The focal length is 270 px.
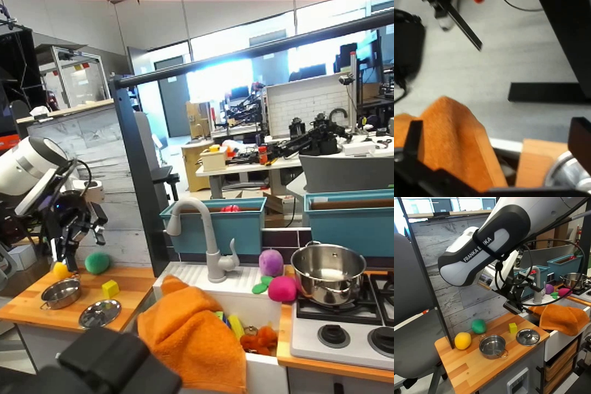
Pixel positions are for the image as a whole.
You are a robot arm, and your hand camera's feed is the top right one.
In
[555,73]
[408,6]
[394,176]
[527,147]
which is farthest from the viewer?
[408,6]

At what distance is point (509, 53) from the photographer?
3.862 feet

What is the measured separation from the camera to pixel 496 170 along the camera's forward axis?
1.181ft

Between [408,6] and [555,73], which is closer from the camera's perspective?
[555,73]

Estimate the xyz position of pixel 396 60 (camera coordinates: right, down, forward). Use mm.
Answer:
(-461, -182, 1243)

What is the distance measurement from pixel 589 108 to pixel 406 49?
2.777ft

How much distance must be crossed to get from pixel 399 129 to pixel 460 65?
2.771 feet

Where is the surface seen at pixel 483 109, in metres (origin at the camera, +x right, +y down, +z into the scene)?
(-0.040, 0.044, 1.117)

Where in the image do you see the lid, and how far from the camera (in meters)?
(565, 172), 0.309 meters

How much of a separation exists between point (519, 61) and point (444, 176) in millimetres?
1070

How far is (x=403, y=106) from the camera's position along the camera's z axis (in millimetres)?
1317

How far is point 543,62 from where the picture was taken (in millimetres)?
1097

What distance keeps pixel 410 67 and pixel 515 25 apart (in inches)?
21.13

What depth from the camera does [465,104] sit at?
3.803 ft

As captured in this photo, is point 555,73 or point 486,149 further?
point 555,73

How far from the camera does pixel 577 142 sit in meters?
0.160

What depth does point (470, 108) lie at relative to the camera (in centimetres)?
114.1

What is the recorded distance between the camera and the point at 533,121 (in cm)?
101.9
